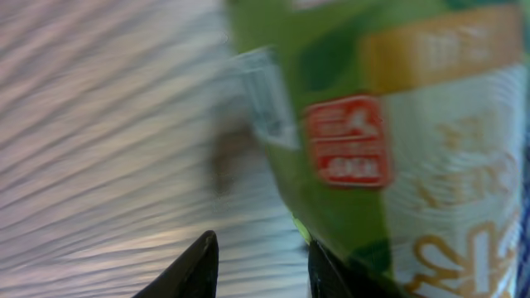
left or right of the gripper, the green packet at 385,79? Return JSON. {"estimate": "right"}
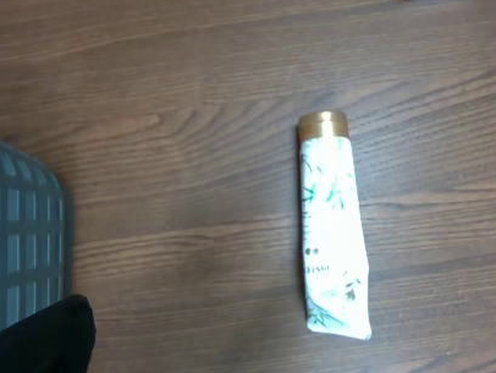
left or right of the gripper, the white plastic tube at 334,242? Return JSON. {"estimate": "right"}
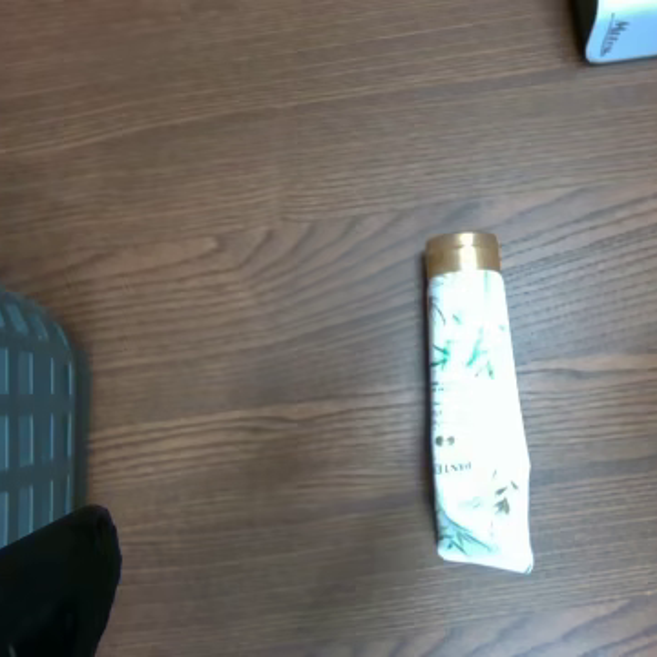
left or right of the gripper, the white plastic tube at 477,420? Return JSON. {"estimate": "right"}
